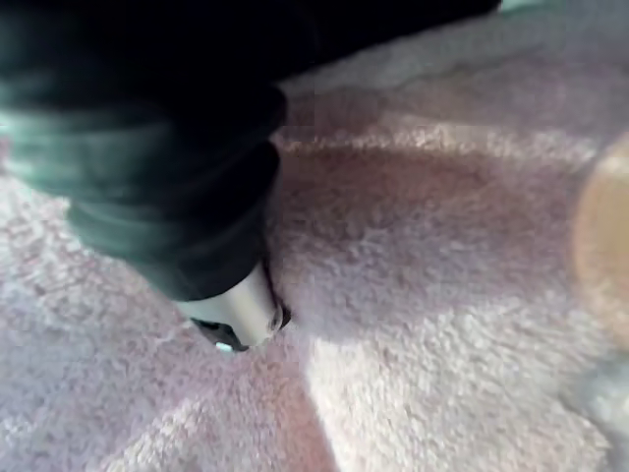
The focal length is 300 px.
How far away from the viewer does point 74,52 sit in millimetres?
77

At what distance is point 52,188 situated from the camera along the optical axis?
0.088 meters

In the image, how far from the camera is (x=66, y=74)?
0.088 metres

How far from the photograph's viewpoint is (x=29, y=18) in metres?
0.055

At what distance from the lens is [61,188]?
90 millimetres

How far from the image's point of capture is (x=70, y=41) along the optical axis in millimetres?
66

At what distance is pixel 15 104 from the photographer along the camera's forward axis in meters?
0.088

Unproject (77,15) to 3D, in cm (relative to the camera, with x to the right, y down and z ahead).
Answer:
(-4.4, -4.5, 5.7)

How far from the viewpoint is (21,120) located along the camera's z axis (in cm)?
9.2

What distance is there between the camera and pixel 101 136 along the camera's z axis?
100 mm

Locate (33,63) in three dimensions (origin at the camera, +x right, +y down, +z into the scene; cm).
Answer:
(-6.1, -4.1, 6.6)
